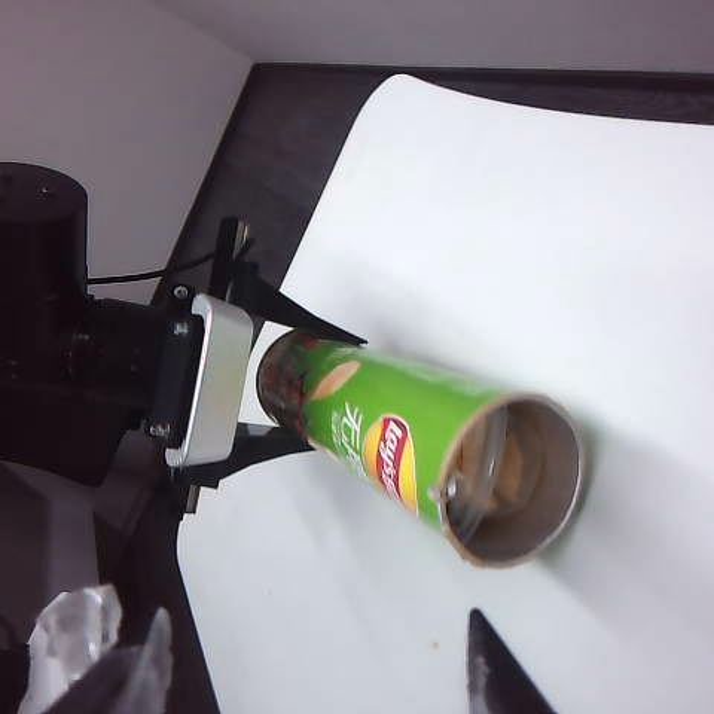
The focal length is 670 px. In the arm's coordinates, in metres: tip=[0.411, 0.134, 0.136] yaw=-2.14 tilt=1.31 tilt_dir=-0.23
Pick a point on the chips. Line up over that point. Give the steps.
Chips: at (510, 473)
Where the gripper would land: right of the picture
Gap right in the picture ≈ -0.085 m
Gap up in the picture ≈ 0.095 m
Picture right, in the arm's axes = (cos(yaw), sin(yaw)) = (cos(-2.14), sin(-2.14)) = (-0.539, -0.842)
Picture up, in the arm's axes = (-sin(yaw), cos(yaw)) = (0.842, -0.539)
Move = gap right * picture right + gap up * picture up = -0.085 * (-0.539, -0.842) + 0.095 * (0.842, -0.539) = (0.126, 0.020) m
New position = tip + move = (0.411, 0.134) + (0.126, 0.020) = (0.537, 0.154) m
Distance to move = sqrt(0.126^2 + 0.020^2) = 0.128 m
Lined up before the move (within 0.02 m)? 0.128 >= 0.02, so no
